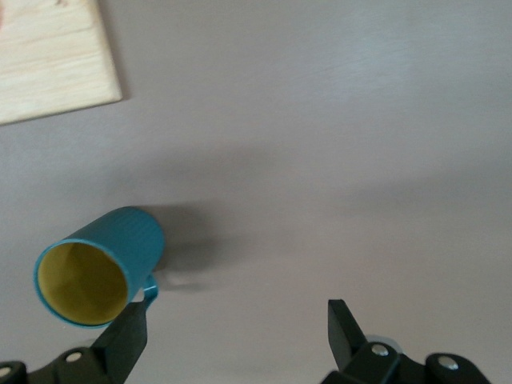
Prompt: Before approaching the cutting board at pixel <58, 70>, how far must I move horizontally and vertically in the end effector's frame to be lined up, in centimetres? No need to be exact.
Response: left by 17 cm; up by 16 cm

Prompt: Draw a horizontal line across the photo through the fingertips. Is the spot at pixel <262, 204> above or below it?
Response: above

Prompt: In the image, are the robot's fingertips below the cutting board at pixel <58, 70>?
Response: yes

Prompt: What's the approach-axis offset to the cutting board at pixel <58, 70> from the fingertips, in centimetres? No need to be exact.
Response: approximately 14 cm

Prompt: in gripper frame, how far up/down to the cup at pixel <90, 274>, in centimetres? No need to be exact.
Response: down by 4 cm

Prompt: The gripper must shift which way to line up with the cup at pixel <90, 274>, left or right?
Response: left

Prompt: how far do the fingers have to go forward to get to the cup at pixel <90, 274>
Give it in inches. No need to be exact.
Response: approximately 5 in

